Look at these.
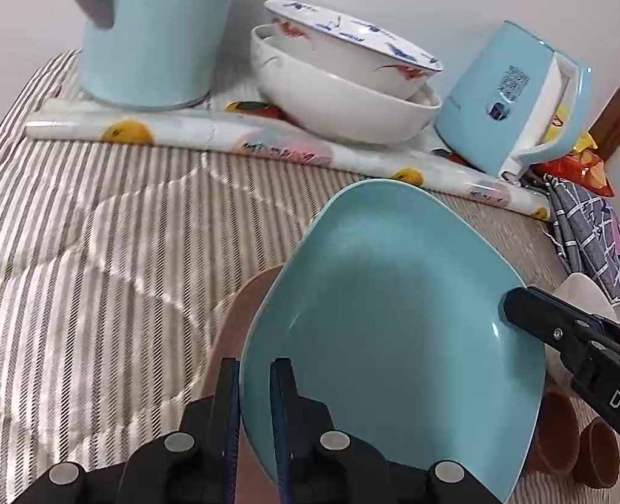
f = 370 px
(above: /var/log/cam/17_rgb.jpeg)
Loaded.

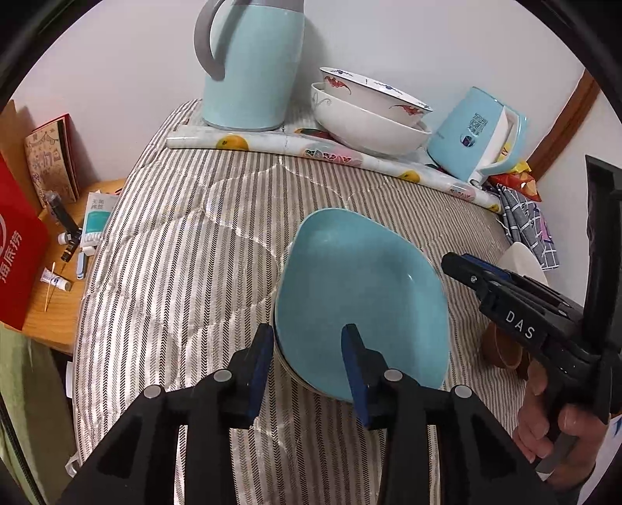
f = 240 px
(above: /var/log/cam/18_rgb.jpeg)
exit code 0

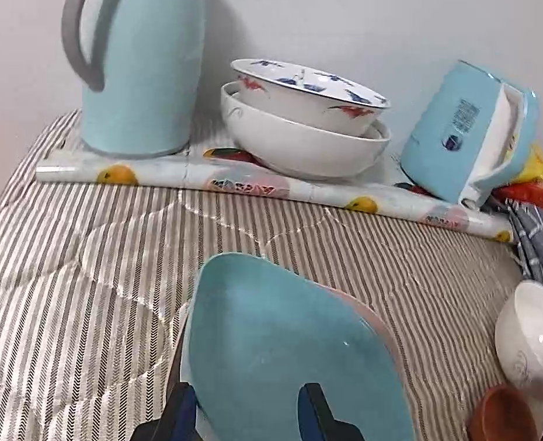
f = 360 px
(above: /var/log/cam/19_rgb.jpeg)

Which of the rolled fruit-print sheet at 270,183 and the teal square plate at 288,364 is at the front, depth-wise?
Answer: the teal square plate
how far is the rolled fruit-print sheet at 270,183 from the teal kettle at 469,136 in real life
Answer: 27.8 cm
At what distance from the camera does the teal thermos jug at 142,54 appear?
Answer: 29.4 cm
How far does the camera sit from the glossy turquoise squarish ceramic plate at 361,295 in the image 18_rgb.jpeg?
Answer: 19.1 cm
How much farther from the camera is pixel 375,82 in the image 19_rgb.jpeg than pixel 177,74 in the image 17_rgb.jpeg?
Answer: 22.6 cm
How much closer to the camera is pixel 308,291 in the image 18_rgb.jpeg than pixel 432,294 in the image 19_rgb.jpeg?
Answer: 14.6 cm
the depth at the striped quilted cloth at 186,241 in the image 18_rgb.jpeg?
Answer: 18.4 cm
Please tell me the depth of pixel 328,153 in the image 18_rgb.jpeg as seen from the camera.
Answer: 26.8 cm
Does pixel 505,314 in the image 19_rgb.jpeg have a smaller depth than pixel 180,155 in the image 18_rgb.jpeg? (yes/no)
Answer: no
